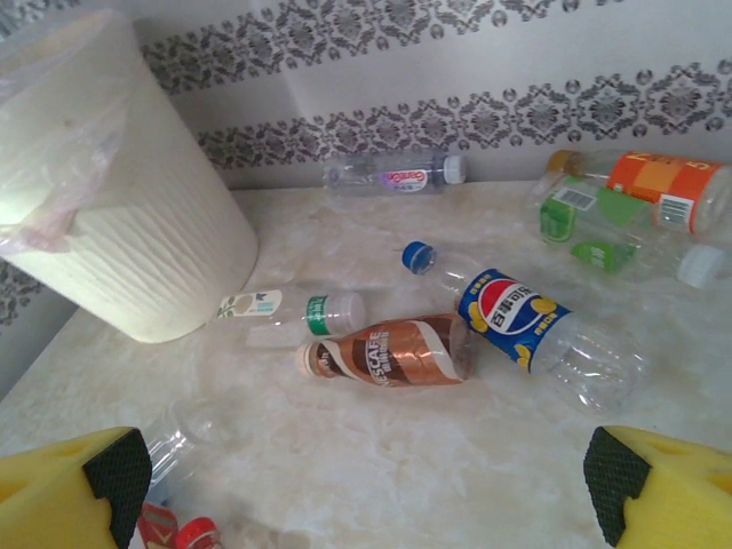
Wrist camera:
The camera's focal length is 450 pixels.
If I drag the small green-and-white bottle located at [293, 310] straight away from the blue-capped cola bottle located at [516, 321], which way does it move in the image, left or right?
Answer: left
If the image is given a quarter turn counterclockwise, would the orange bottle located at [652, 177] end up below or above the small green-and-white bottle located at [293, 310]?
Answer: above
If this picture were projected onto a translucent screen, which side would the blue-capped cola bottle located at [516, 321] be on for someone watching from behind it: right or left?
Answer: left
